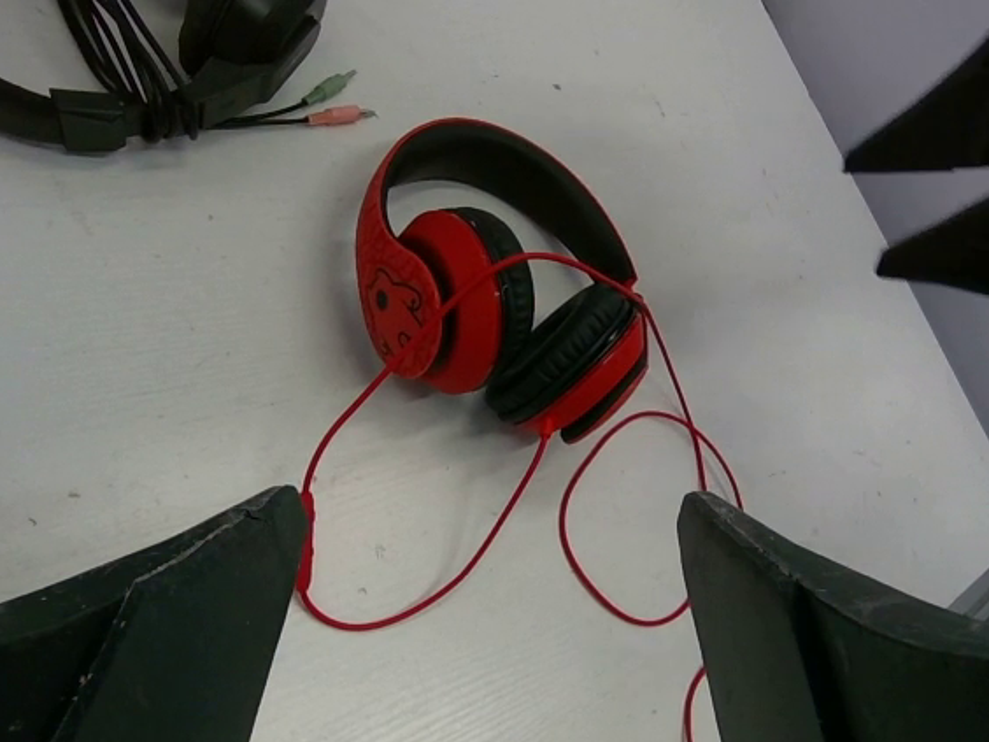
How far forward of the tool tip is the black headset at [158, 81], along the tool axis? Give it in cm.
22.3 cm
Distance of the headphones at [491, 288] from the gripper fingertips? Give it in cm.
16.8 cm
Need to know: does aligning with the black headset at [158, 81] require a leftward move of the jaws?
yes
